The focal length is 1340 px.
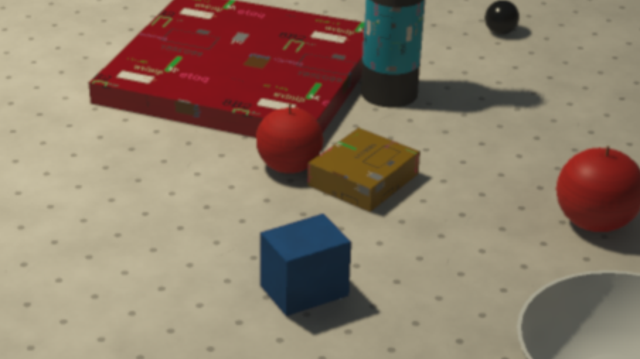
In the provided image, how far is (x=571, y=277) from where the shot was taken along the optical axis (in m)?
1.088

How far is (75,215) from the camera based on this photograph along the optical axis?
1229 millimetres

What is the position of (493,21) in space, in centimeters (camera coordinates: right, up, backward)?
(19.4, 17.7, -152.6)

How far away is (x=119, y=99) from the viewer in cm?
138.2

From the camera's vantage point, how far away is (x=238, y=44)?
1.460 meters

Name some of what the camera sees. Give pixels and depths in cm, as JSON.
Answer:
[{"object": "box", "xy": [363, 168], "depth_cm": 125.6}, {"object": "bottle", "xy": [395, 7], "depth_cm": 134.2}]

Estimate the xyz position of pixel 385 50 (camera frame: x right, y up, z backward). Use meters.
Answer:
(0.066, 0.131, -1.370)

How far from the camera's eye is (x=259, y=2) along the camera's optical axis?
5.275 ft

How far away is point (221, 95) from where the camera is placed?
1.367 metres

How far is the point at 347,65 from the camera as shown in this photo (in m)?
1.424

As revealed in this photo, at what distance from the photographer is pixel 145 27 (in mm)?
1489
